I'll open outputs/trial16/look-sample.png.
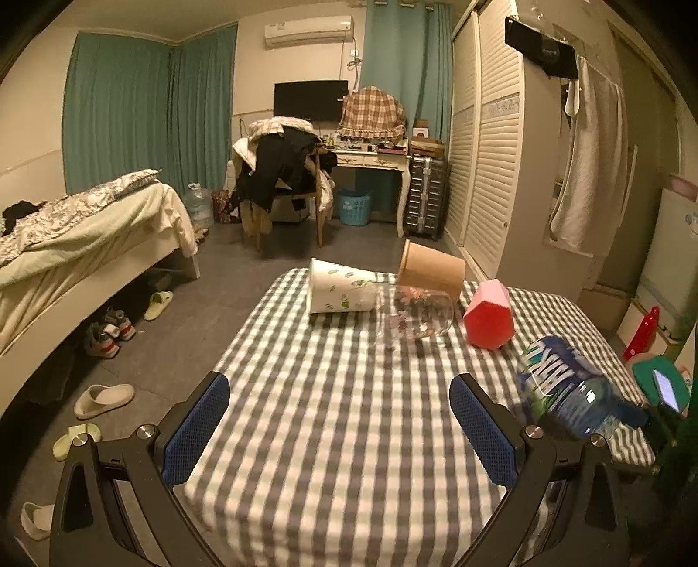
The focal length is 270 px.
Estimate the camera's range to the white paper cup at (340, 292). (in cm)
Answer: 31.5 centimetres
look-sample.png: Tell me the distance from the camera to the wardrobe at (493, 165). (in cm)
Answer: 119.2 centimetres
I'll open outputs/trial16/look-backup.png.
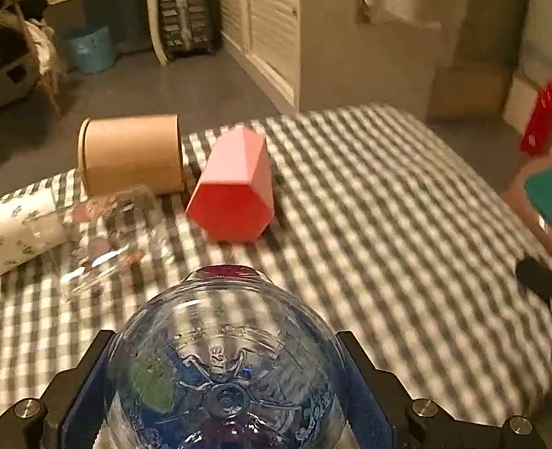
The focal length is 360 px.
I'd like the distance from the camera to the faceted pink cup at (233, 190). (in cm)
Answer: 25.8 centimetres
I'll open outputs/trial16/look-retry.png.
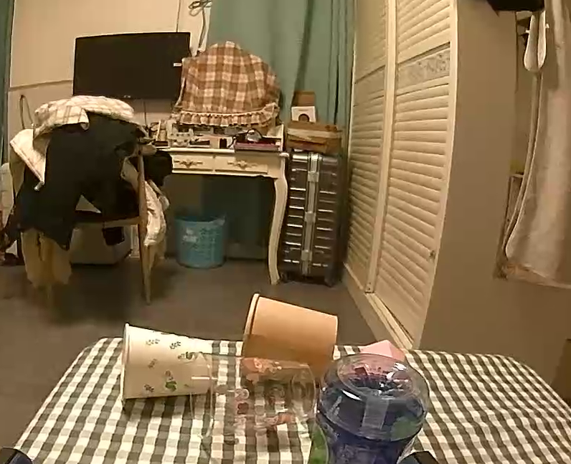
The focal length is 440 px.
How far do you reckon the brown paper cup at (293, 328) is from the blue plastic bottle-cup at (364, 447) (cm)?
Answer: 18.6 centimetres
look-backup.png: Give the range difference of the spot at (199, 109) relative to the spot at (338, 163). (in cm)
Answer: 114.6 centimetres
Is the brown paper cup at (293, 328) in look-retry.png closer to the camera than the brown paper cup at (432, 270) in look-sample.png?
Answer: no
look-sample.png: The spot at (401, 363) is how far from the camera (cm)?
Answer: 27.4 centimetres
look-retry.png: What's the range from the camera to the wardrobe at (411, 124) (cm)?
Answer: 167.4 centimetres
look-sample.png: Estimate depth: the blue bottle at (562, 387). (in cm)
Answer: 13.7 centimetres
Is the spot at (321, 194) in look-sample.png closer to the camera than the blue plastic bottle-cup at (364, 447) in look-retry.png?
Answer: no
